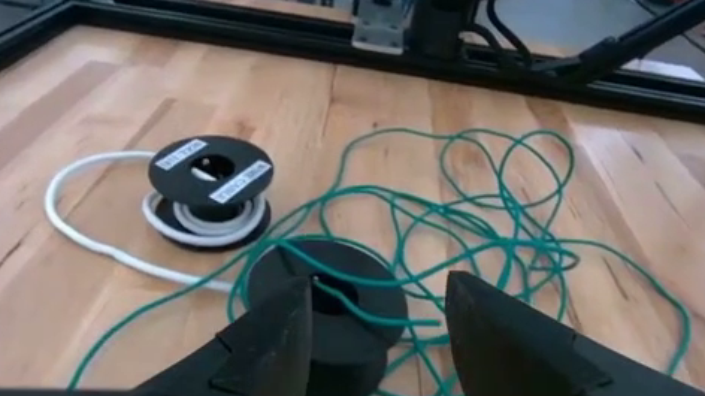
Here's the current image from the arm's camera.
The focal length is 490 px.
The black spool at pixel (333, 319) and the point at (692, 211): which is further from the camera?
The point at (692, 211) sits farther back.
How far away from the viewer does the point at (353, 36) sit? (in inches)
It's roughly 19.5 inches from the lens.
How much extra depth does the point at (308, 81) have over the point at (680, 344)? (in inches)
Around 7.6 inches, I think.
